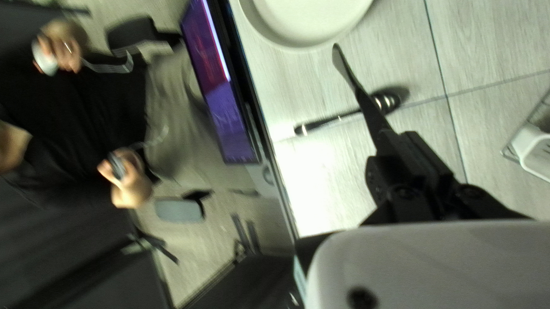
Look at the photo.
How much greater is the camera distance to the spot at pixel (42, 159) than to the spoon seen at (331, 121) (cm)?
39.1
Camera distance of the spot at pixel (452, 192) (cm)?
12.0
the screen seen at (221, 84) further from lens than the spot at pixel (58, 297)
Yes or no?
No
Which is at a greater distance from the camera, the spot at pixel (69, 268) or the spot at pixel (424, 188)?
spot at pixel (69, 268)
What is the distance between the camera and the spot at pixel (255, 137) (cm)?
62.0
